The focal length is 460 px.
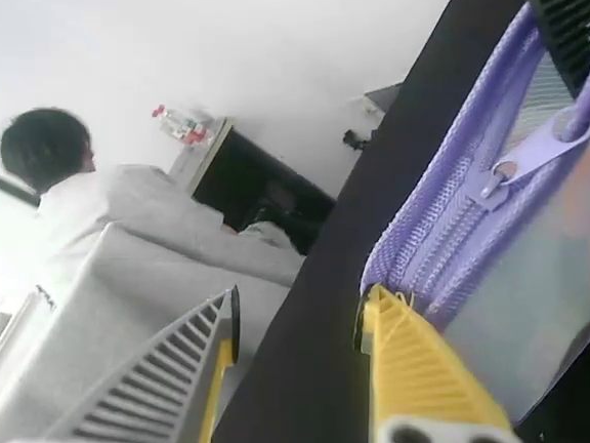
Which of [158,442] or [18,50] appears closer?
[158,442]

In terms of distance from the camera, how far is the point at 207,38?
1.747 meters

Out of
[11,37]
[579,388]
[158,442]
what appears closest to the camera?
[158,442]

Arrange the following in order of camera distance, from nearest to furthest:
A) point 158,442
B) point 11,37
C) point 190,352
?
1. point 158,442
2. point 190,352
3. point 11,37

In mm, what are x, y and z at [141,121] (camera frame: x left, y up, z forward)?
(615, 401, 1862)

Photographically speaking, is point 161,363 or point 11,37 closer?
point 161,363

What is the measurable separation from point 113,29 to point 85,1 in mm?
125

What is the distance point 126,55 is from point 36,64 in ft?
1.076

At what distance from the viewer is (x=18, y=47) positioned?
1.692 metres

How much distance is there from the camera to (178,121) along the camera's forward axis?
1.882 meters

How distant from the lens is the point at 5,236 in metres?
1.828

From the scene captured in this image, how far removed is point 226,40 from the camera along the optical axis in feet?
5.725

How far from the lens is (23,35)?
1681mm

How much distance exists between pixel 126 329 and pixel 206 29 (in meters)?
1.368

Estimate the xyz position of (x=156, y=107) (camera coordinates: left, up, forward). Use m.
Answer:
(0.555, 0.457, 1.856)

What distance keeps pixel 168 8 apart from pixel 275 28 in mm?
413

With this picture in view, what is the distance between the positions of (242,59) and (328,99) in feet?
1.192

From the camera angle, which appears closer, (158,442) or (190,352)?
(158,442)

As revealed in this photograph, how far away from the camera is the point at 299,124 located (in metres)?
1.839

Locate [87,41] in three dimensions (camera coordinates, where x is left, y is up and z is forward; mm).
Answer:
(778, 675, 1739)

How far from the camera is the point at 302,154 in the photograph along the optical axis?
6.120ft

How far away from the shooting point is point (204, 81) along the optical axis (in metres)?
1.834

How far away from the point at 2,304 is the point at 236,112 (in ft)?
3.961
